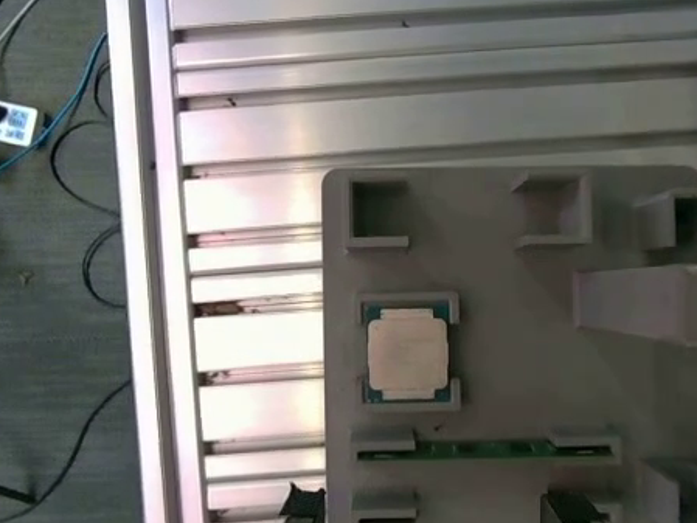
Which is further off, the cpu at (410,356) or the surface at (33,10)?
The surface at (33,10)
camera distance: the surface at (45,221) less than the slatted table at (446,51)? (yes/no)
No
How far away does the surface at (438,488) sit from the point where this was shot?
~34.1cm
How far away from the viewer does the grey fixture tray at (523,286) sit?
~34.1cm
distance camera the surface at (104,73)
~122.2cm
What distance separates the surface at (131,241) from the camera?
~36.3cm
